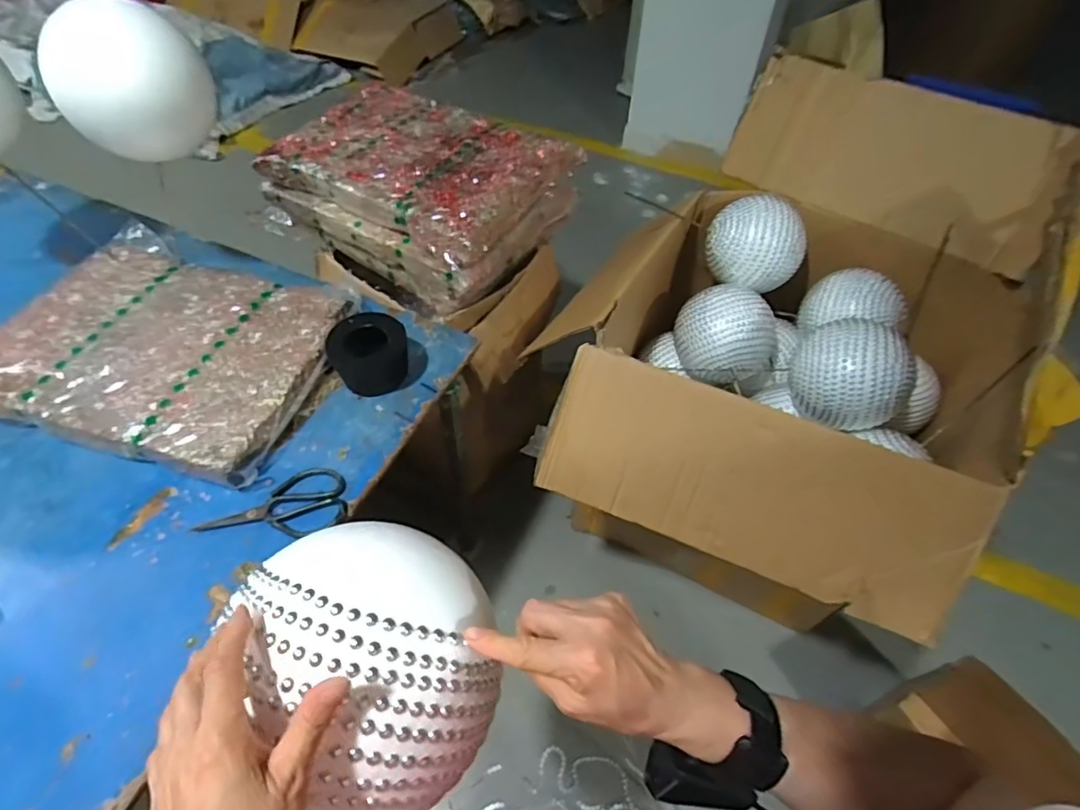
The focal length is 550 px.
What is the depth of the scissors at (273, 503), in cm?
70.6
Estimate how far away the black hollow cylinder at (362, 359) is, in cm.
84.6
